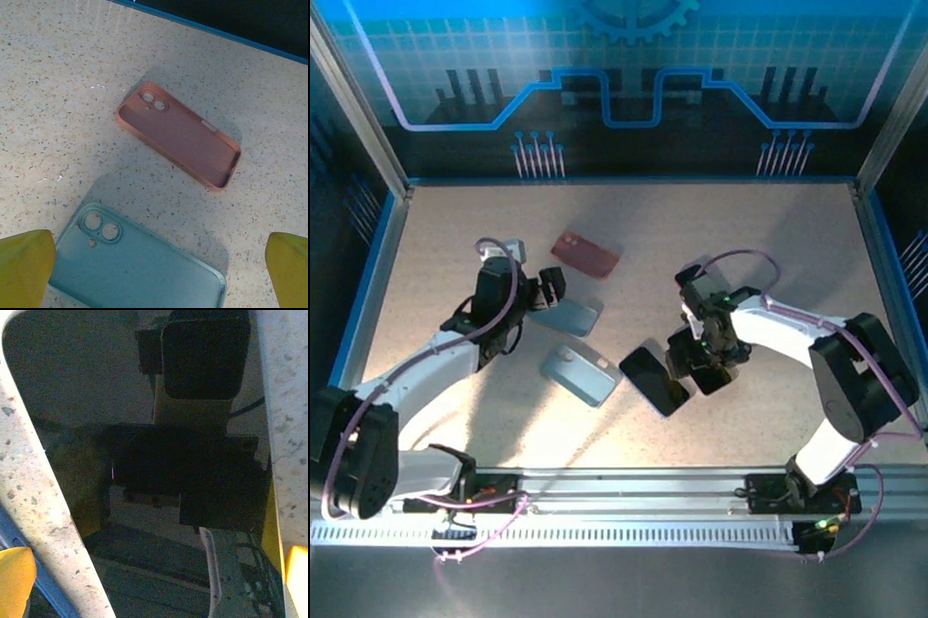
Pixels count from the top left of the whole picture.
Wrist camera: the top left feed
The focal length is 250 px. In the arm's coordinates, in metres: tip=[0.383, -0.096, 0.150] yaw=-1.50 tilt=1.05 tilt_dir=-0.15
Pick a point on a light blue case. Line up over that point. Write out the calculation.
Light blue case: at (136, 270)
Spot straight below the gripper: (101, 275)
Gap right in the image ≈ 0.029 m
Gap up in the image ≈ 0.006 m
Image right, in the arm's axes = (cos(yaw), sin(yaw)) = (cos(-1.50), sin(-1.50)) = (0.071, -0.997)
Image up, in the arm's axes = (-sin(yaw), cos(yaw)) = (0.997, 0.071)
Move = gap right × image right + gap up × image up = 0.029 × (0.071, -0.997) + 0.006 × (0.997, 0.071) = (0.008, -0.028) m
Target = tip + move = (0.383, -0.096) + (0.008, -0.028) = (0.391, -0.124) m
Length of the move = √(0.008² + (-0.028)²) = 0.029 m
Lined up already (within 0.02 m)? 0.029 ≥ 0.02, so no
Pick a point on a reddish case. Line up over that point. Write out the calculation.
Reddish case: at (178, 134)
Spot straight below the gripper: (101, 275)
Gap right in the image ≈ 0.071 m
Gap up in the image ≈ 0.154 m
Image right, in the arm's axes = (cos(yaw), sin(yaw)) = (cos(-1.50), sin(-1.50)) = (0.071, -0.997)
Image up, in the arm's axes = (-sin(yaw), cos(yaw)) = (0.997, 0.071)
Move = gap right × image right + gap up × image up = 0.071 × (0.071, -0.997) + 0.154 × (0.997, 0.071) = (0.159, -0.060) m
Target = tip + move = (0.383, -0.096) + (0.159, -0.060) = (0.542, -0.156) m
Length of the move = √(0.159² + (-0.060)²) = 0.170 m
Lined up already (within 0.02 m)? 0.170 ≥ 0.02, so no
